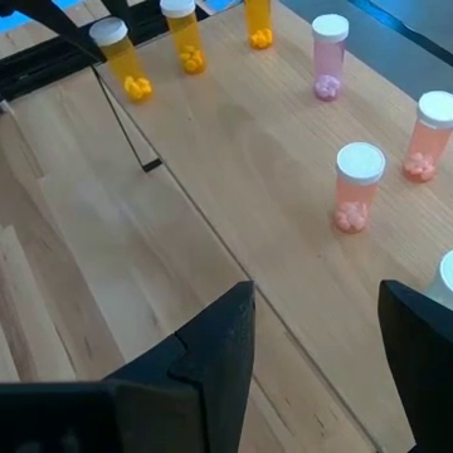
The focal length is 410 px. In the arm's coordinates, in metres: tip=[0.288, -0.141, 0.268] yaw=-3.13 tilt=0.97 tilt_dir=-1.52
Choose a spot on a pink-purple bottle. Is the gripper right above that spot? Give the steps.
Pink-purple bottle: pixel (331, 25)
Where the gripper would land: (319, 439)
Gap right in the image ≈ 0.019 m
Gap up in the image ≈ 0.238 m
Image right, in the arm's axes = (cos(yaw), sin(yaw)) = (cos(-3.13), sin(-3.13)) = (-1.000, -0.012)
Image up, in the arm's axes = (-sin(yaw), cos(yaw)) = (0.012, -1.000)
Move = gap right * image right + gap up * image up = 0.019 * (-1.000, -0.012) + 0.238 * (0.012, -1.000) = (-0.016, -0.238) m
Target = tip + move = (0.288, -0.141) + (-0.016, -0.238) = (0.272, -0.379) m
Distance to move = sqrt((-0.016)^2 + (-0.238)^2) = 0.239 m
Lined up (within 0.02 m)? 0.239 >= 0.02, so no
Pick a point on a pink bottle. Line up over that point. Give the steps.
Pink bottle: pixel (441, 107)
Where the gripper would land: (319, 439)
Gap right in the image ≈ 0.079 m
Gap up in the image ≈ 0.150 m
Image right, in the arm's axes = (cos(yaw), sin(yaw)) = (cos(-3.13), sin(-3.13)) = (-1.000, -0.012)
Image up, in the arm's axes = (-sin(yaw), cos(yaw)) = (0.012, -1.000)
Move = gap right * image right + gap up * image up = 0.079 * (-1.000, -0.012) + 0.150 * (0.012, -1.000) = (-0.077, -0.151) m
Target = tip + move = (0.288, -0.141) + (-0.077, -0.151) = (0.211, -0.292) m
Distance to move = sqrt((-0.077)^2 + (-0.151)^2) = 0.169 m
Lined up before moving (within 0.02 m)? 0.169 >= 0.02, so no
